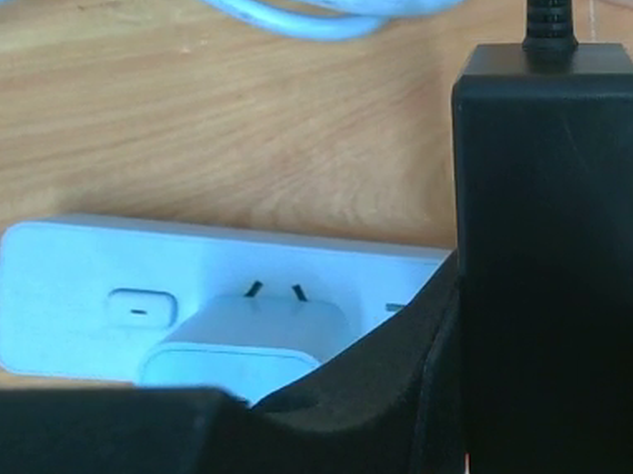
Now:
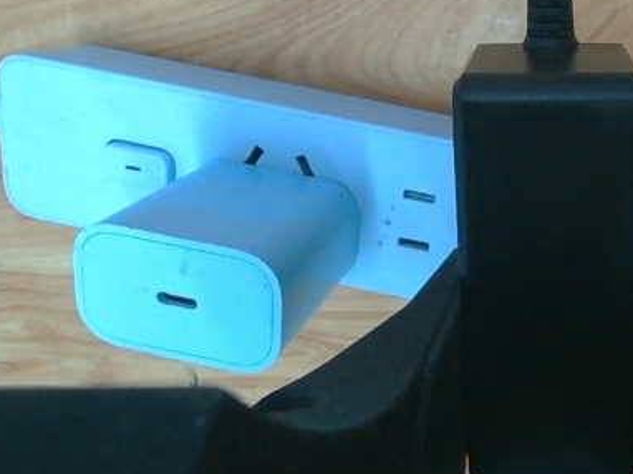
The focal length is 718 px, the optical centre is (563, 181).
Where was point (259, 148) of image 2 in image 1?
[258, 282]
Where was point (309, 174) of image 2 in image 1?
[303, 299]
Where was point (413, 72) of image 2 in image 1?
[374, 213]
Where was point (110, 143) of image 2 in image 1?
[114, 292]
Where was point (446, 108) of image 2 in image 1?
[402, 240]
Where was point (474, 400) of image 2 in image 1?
on the gripper
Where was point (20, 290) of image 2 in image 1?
out of view
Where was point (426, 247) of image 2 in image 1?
hidden
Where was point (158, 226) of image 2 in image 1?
[214, 340]
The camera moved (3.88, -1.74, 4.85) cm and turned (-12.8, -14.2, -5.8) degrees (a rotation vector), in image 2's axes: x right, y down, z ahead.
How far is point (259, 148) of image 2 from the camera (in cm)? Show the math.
Same point in image 1: (258, 282)
Lens distortion: small
Corrected for the turn = (258, 282) rotated by (12.8, 14.2, 5.8) degrees = (452, 98)
Disparity in x = 452 - 259 = 193 px
Pixels from centre = 452 - 563 = -111 px
Depth = (focal length × move right - pixels from centre × move ahead) / disparity = (718 × 3.88 - (-111) × 4.85) / 193 = (2785.84 - (-538.35)) / 193 = 3324.19 / 193 = 17.2 cm
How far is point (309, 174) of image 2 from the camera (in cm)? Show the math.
Same point in image 1: (303, 299)
Lens distortion: small
Corrected for the turn = (303, 299) rotated by (12.8, 14.2, 5.8) degrees = (491, 118)
Disparity in x = 491 - 309 = 182 px
Pixels from centre = 491 - 563 = -72 px
Depth = (focal length × move right - pixels from centre × move ahead) / disparity = (718 × 3.88 - (-72) × 4.85) / 182 = (2785.84 - (-349.2)) / 182 = 3135.04 / 182 = 17.2 cm
